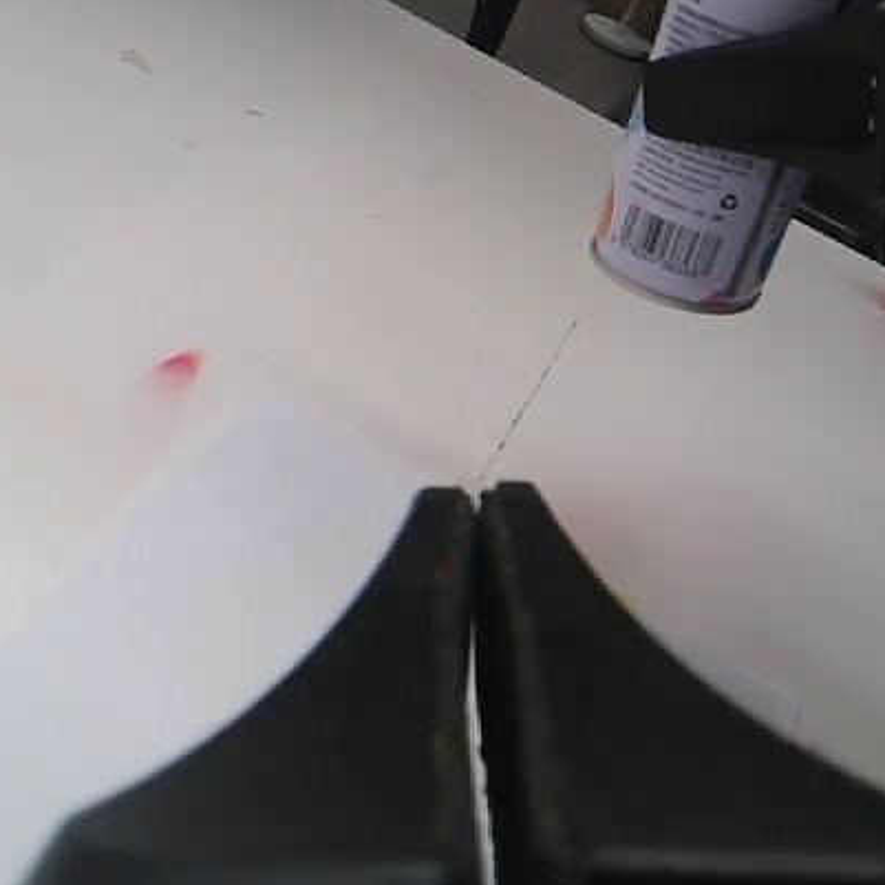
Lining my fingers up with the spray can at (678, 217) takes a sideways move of 54 millimetres right.
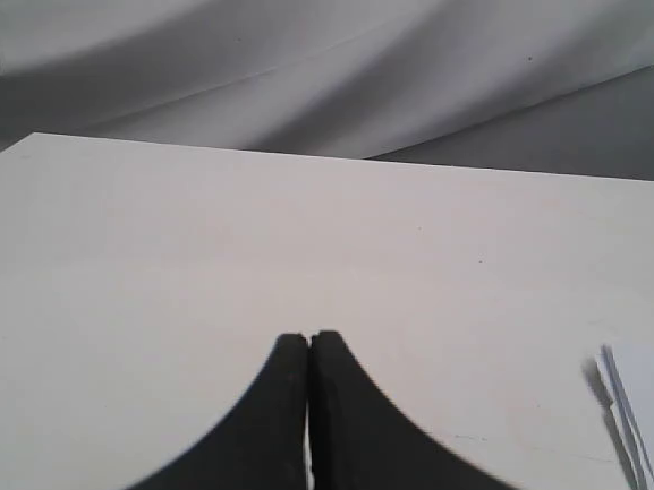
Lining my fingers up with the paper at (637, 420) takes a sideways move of 195 millimetres right.
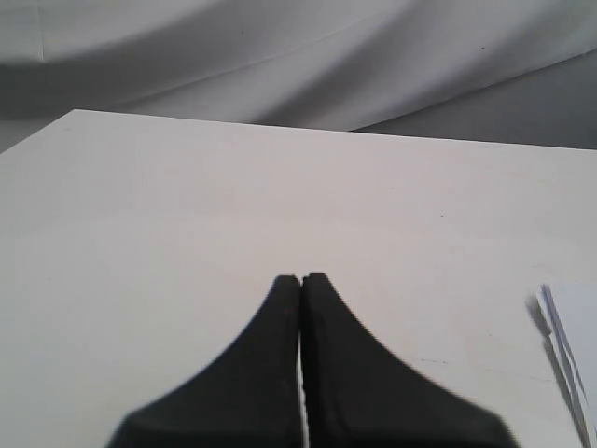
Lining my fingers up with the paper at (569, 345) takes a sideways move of 194 millimetres right.
